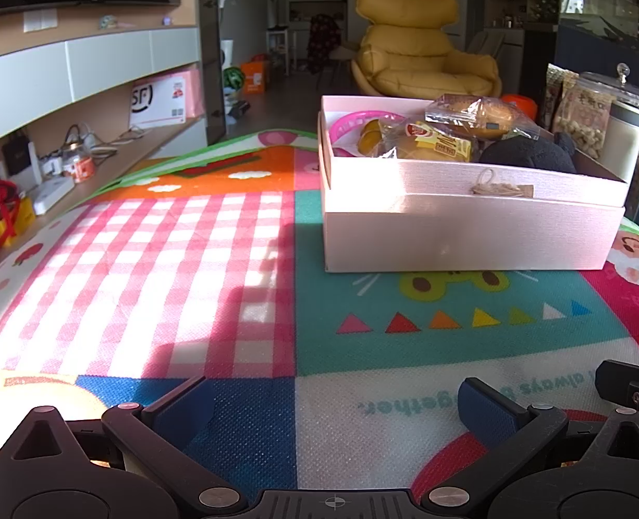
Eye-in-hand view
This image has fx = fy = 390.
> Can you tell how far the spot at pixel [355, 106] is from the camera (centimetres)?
34
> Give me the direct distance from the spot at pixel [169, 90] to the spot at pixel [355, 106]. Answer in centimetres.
174
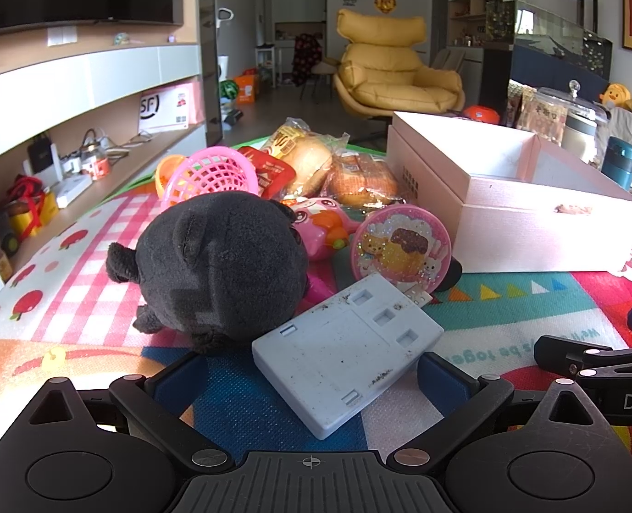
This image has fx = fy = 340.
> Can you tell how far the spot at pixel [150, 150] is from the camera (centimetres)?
142
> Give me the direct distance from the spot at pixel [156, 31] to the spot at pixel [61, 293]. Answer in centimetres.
190
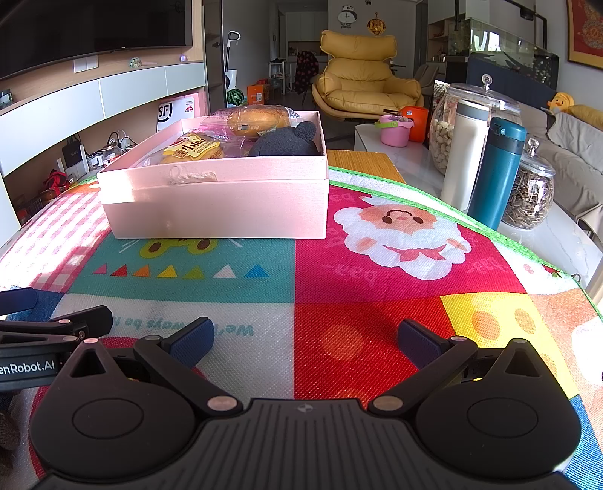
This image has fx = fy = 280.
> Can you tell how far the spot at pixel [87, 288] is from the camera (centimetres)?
17
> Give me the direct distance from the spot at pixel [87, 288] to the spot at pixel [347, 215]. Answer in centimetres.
23
